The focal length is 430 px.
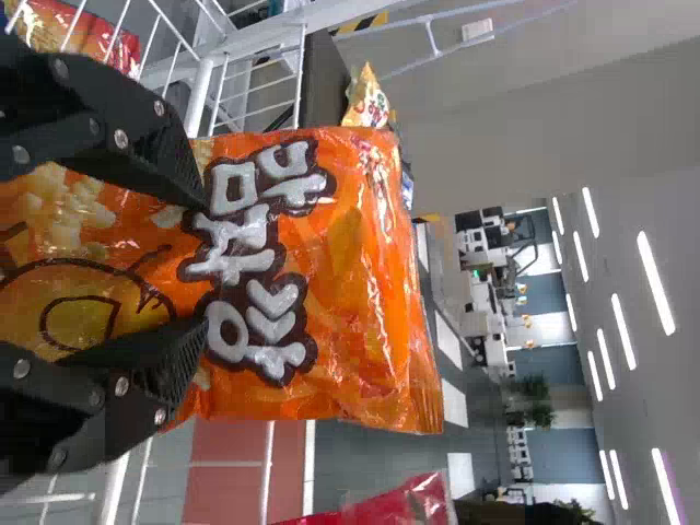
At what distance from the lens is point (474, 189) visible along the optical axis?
2068 mm

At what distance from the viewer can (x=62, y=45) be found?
10.40 inches

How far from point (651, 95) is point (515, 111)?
472 millimetres

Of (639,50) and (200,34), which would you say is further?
(200,34)

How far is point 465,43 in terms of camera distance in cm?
157.8

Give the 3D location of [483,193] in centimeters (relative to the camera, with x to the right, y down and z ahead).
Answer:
(62.8, -32.7, 209.8)

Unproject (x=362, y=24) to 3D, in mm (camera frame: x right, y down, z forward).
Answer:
(36, -1131, 2052)

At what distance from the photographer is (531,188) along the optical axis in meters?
2.060

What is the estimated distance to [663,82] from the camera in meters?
1.493

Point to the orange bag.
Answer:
(361, 275)

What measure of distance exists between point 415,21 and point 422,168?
24.57 inches

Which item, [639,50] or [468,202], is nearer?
[639,50]

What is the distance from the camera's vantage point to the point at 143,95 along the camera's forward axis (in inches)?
5.23

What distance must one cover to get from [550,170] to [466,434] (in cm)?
545.6

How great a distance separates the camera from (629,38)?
1.427 metres

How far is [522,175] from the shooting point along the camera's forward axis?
1971mm

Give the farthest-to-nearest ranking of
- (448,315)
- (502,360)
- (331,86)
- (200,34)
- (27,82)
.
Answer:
(502,360), (448,315), (200,34), (331,86), (27,82)
